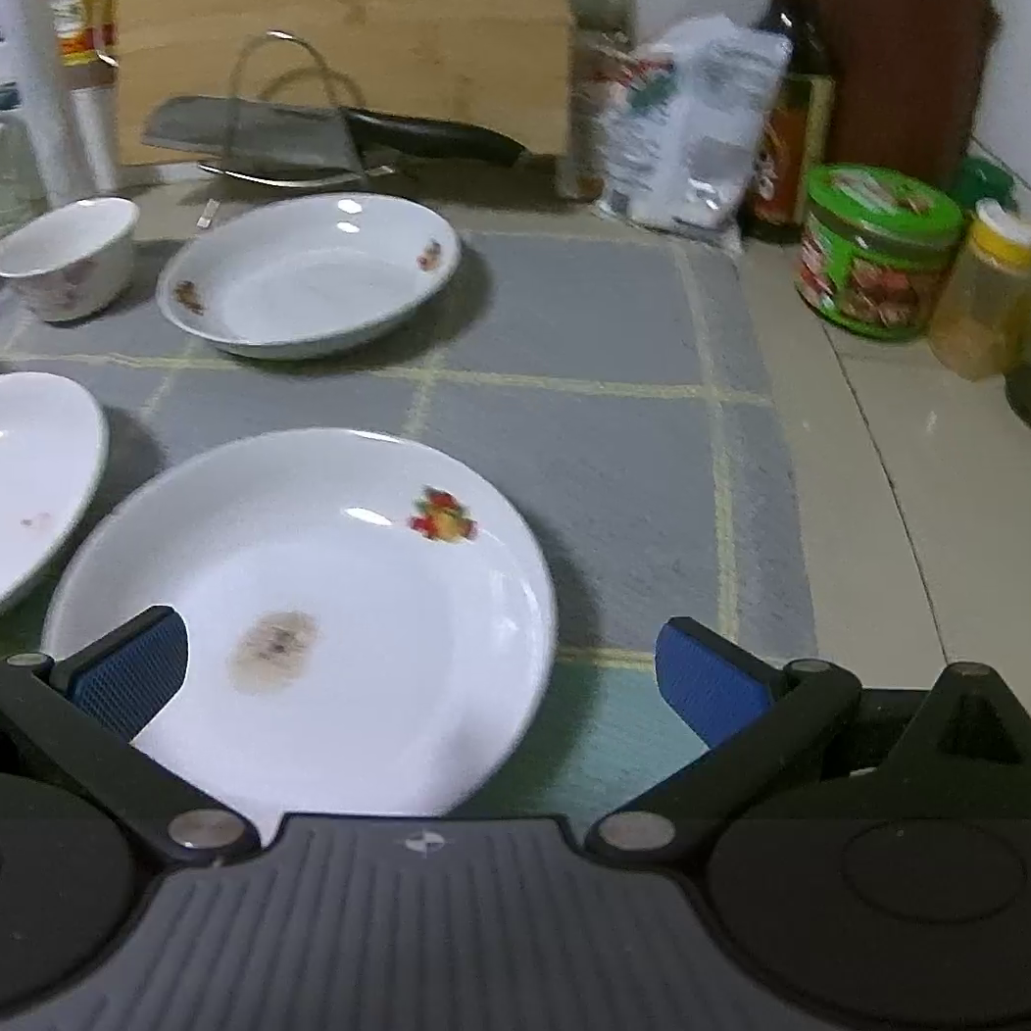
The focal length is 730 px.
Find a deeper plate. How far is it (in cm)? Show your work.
Location: (314, 277)
Edge pixels: (161, 313), (461, 242)
Size in the image = √((461 − 161)² + (313 − 242)²) = 308 px
Actual size ≈ 17.9 cm
Distance = focal length × actual size / size in the image = 730 × 17.9 / 308 = 42.4 cm
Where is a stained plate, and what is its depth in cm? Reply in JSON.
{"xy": [314, 610], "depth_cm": 27.1}
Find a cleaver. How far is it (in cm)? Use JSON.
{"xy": [293, 134], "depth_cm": 48.6}
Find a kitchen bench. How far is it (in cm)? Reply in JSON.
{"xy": [940, 463], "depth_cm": 31.1}
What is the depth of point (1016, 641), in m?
0.231
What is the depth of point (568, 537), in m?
0.296
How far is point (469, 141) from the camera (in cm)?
46.1
